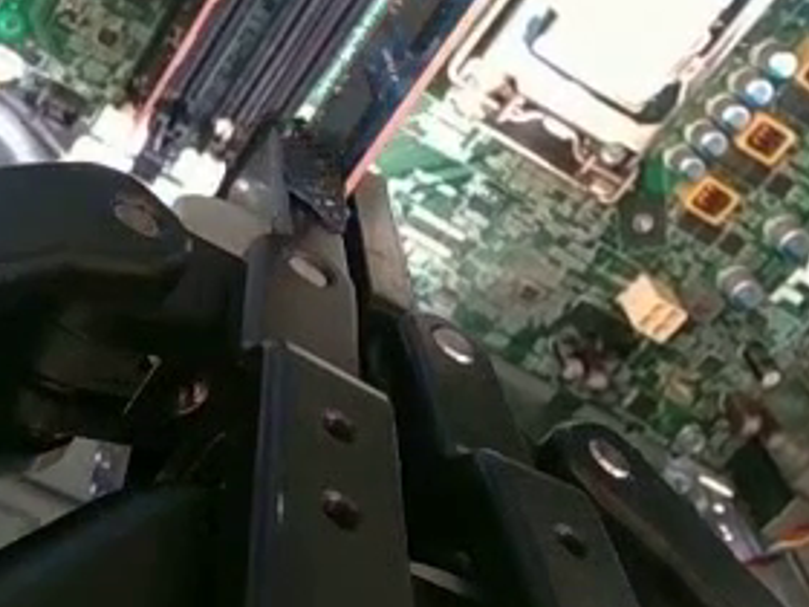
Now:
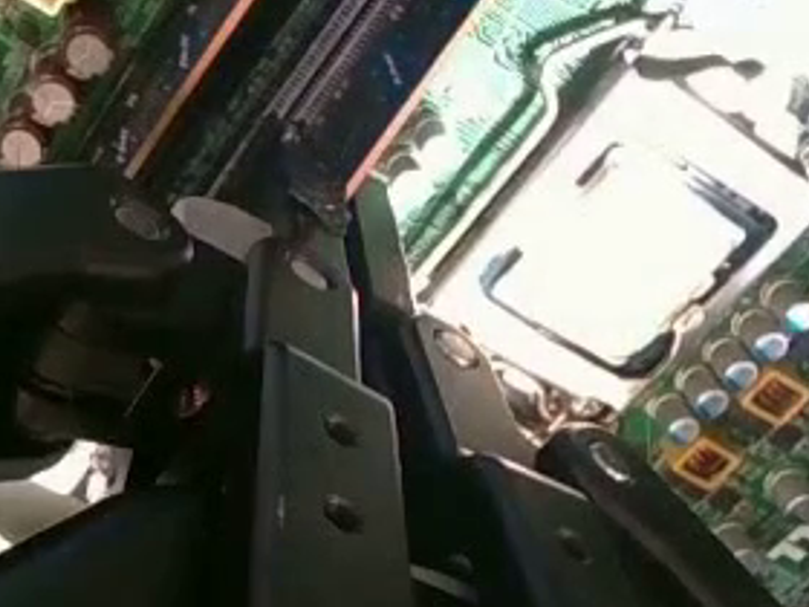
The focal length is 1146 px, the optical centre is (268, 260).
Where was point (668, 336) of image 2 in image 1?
[676, 86]
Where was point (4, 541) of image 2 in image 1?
hidden
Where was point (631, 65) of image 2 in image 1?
out of view
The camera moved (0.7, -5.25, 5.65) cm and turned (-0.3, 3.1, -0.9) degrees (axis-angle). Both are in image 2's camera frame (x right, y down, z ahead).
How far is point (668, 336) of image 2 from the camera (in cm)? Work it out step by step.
In image 1: (676, 86)
Lens distortion: small
With the camera's turn undone = (676, 86) rotated by (0.3, -3.1, 0.9) degrees = (610, 89)
Disparity in y = 89 - 336 = -247 px
Pixels from centre = 89 - 260 = -171 px
Depth = (focal length × move down - pixels from centre × move ahead) / disparity = (1146 × (-5.25) - (-171) × 5.65) / (-247) = (-6016.5 - (-966.15)) / (-247) = -5050.35 / (-247) = 20.4 cm
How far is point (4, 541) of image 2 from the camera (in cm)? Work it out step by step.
In image 1: hidden, so can't triangulate
Estimated depth ≈ 21.9 cm
